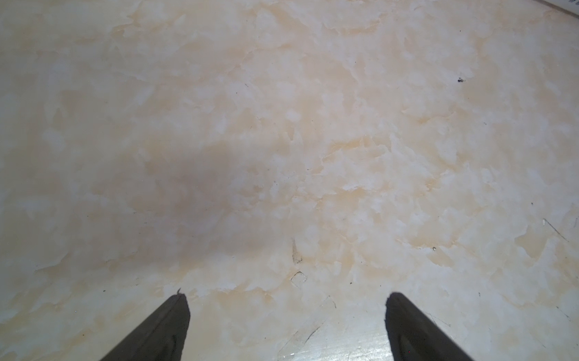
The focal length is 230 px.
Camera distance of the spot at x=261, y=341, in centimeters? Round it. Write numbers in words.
Twenty centimetres.
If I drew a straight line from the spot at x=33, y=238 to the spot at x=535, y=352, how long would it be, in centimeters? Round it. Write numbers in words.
Forty-seven centimetres.
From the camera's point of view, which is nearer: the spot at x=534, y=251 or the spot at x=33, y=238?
The spot at x=33, y=238.
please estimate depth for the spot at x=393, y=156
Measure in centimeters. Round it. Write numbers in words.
Twenty-six centimetres.
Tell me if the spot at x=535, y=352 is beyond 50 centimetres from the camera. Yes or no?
No.
